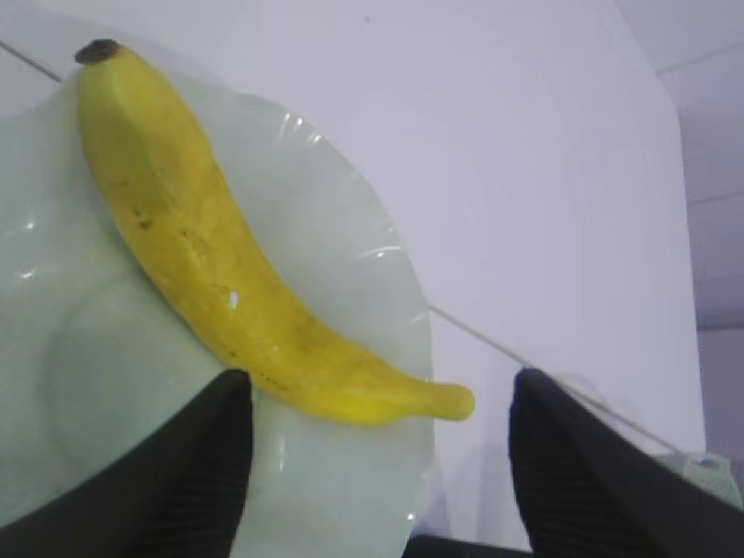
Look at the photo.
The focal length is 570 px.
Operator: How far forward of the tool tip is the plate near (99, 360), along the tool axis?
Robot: Around 0.083 meters
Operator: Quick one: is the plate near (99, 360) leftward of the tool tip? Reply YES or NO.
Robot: YES
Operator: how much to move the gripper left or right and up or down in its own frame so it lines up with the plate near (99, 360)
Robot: Left by 0.104 meters, down by 0.038 meters
